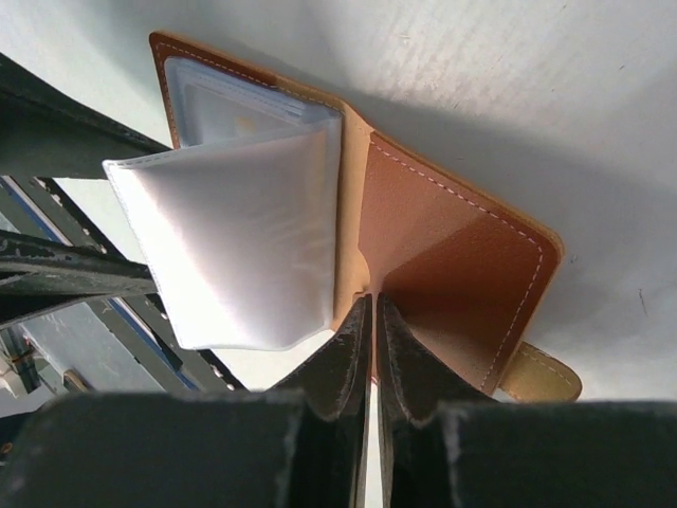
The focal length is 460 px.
<question>From the camera's viewpoint, is the point at [500, 107] closer in than the point at [552, 354]?</question>
<answer>Yes</answer>
<question>Is distance camera to the point at [93, 189] smaller than 0.2 m?</question>
<answer>No</answer>
<question>please estimate depth for the point at [232, 106]</question>
<answer>0.150 m</answer>
